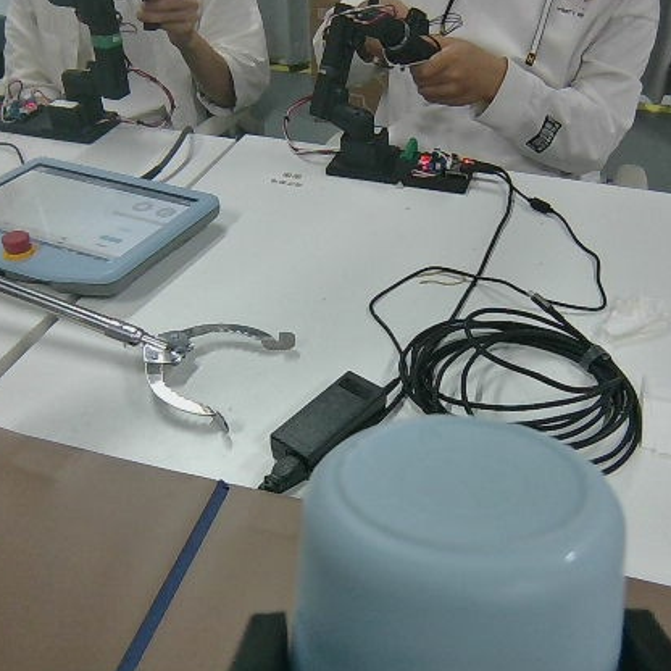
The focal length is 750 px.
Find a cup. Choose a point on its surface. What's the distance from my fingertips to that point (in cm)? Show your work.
Where the fingertips would meet: pixel (448, 647), depth ~ 16.0 cm
Cup: pixel (460, 612), depth ~ 11.0 cm
Forward = object depth - fingertip depth = 11.0 - 16.0 = -5.0 cm
Right of the fingertips ~ -0.2 cm
Down from the fingertips ~ -2.3 cm
Distance = sqrt(forward**2 + right**2 + down**2) = sqrt((-5.0)**2 + (-0.2)**2 + (-2.3)**2) = 5.5 cm
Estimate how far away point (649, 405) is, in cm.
69.9
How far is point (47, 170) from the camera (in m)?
0.967
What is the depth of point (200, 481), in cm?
52.9
